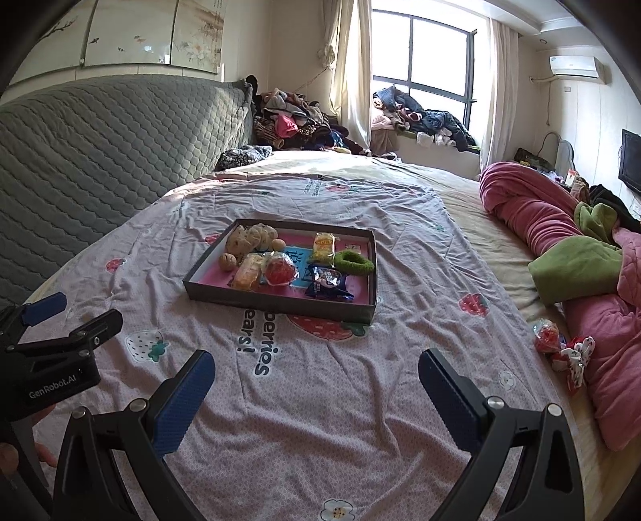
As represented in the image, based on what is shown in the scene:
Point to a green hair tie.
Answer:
(354, 263)

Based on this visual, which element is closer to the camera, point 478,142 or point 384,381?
point 384,381

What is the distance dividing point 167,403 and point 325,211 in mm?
602

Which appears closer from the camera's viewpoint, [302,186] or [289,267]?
[289,267]

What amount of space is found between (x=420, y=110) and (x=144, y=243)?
3.149 m

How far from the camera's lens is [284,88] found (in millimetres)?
2036

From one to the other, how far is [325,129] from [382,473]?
2079 mm

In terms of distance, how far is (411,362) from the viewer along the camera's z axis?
278 millimetres

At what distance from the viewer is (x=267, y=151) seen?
4.527 feet

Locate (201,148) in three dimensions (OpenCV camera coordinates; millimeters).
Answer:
(-592, -672, 1019)

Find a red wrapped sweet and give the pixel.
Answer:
(546, 341)

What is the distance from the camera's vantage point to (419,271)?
441 mm

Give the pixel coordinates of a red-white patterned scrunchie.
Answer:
(574,361)

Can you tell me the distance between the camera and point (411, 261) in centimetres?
46.9

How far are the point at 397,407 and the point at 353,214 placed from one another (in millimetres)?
492

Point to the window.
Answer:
(438, 57)

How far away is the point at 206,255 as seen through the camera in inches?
16.88

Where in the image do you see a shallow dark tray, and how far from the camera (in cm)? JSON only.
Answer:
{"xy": [277, 303], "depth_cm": 34.6}

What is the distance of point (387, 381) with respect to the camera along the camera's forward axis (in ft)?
0.836

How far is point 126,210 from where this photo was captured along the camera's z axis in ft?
2.106

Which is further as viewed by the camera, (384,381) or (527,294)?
(527,294)

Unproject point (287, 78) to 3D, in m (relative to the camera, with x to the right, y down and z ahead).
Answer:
(-0.336, -2.170, 1.977)

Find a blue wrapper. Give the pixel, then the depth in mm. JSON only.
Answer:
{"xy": [326, 283], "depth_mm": 365}
